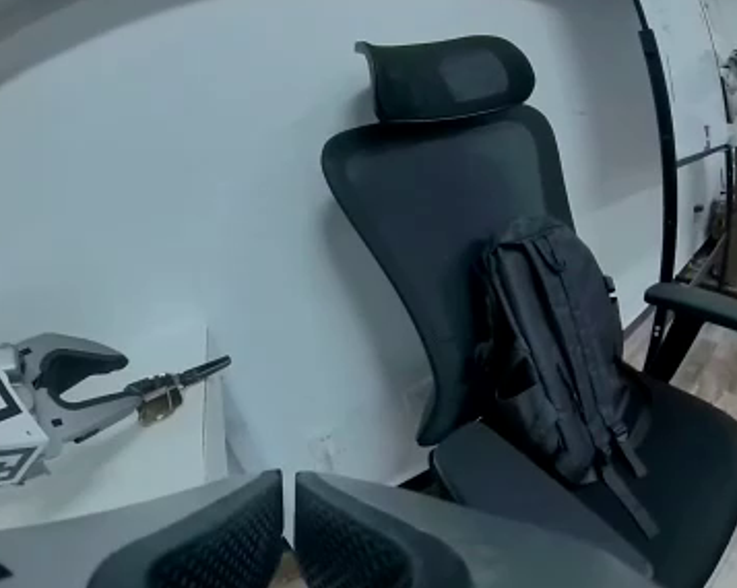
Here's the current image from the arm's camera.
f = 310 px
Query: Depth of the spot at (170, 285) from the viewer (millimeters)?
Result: around 501 mm
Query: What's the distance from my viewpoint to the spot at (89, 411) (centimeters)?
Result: around 19.3 cm
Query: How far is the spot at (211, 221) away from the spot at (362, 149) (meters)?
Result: around 0.294 m
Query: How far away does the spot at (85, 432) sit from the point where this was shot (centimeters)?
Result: around 17.9 cm
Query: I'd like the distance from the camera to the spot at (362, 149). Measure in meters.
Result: around 0.501 m
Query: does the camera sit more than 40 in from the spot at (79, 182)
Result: nope
